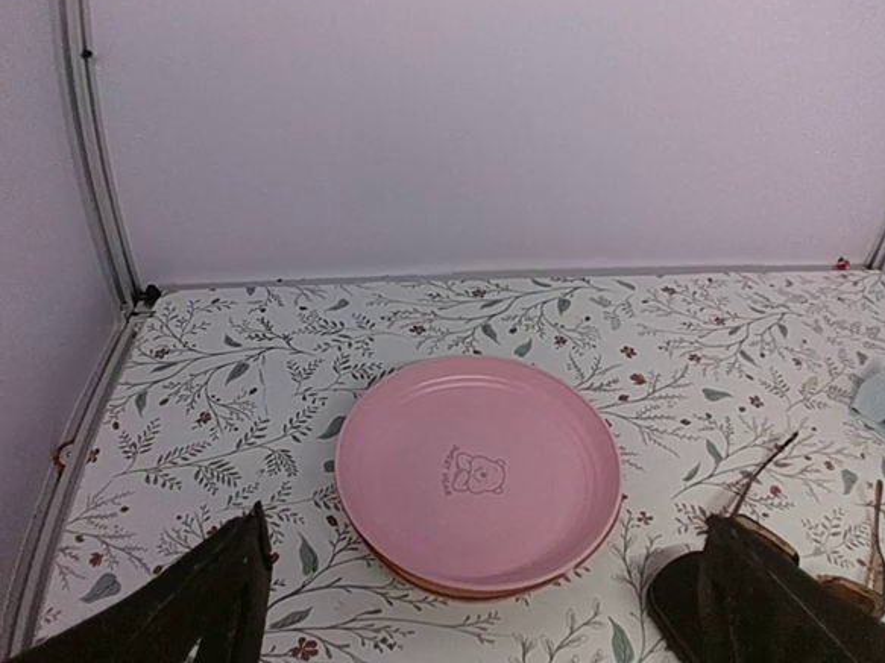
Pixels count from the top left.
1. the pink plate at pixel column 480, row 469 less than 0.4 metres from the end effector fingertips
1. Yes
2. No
1. Yes
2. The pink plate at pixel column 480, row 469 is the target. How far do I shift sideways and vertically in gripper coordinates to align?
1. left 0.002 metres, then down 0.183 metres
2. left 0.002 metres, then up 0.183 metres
1. left 0.002 metres, then down 0.183 metres
